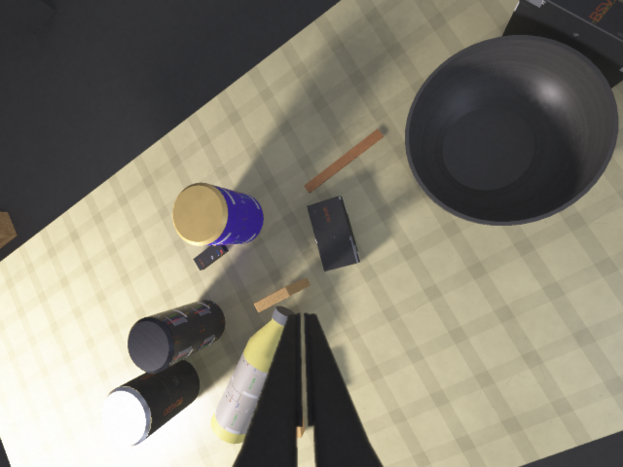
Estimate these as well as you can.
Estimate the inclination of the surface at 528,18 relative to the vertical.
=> About 0 deg.
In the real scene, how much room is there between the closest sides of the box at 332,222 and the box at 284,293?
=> About 32 mm.
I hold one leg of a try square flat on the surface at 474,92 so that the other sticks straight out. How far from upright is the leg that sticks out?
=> About 42 deg.
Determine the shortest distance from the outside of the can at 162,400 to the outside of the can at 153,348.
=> About 37 mm.
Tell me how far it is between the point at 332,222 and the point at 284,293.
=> About 113 mm.
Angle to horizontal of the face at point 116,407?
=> About 0 deg.
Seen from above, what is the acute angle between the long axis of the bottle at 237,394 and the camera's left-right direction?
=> About 63 deg.
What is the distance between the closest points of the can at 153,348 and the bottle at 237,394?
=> About 49 mm.
